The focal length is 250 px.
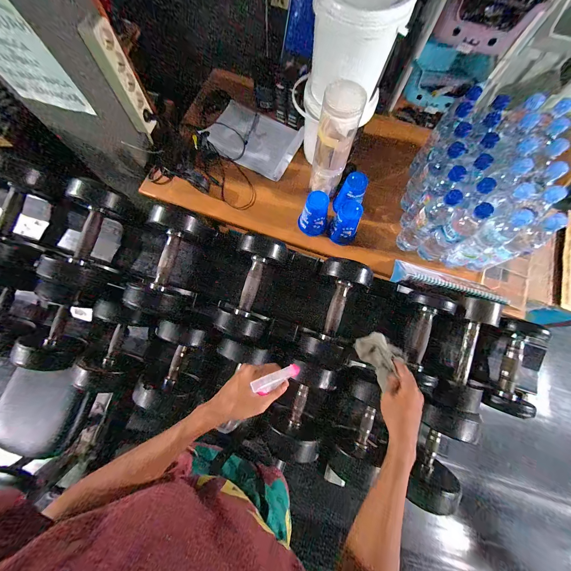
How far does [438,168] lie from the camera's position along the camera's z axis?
598 millimetres

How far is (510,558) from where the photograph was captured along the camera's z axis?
4.170ft

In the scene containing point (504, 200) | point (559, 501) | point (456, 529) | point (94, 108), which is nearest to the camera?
point (504, 200)

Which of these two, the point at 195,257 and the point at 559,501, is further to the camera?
the point at 559,501

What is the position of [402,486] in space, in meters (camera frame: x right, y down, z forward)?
(0.179, 0.306, 0.378)

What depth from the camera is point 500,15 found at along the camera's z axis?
0.96 meters

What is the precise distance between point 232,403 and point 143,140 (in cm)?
82.3

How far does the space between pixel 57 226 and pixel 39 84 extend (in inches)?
12.74

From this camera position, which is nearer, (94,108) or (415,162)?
(94,108)

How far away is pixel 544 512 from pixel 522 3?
2.31 metres

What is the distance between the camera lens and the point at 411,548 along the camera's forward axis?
1206 mm

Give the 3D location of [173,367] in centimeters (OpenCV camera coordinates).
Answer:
(-35.2, 25.8, 78.0)

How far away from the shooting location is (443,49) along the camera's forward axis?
1.10 meters

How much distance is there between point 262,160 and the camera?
2.583ft

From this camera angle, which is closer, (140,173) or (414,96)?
(140,173)

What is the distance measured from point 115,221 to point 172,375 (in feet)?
1.56

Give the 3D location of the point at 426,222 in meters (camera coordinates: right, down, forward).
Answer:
(0.338, -0.151, 0.594)

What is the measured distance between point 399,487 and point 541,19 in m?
1.64

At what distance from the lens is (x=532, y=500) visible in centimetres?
132.3

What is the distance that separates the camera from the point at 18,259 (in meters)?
0.69

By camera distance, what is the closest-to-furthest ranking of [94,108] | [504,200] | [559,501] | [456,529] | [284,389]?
[284,389]
[504,200]
[94,108]
[559,501]
[456,529]

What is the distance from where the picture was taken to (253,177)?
77.6cm

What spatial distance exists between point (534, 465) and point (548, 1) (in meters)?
2.10
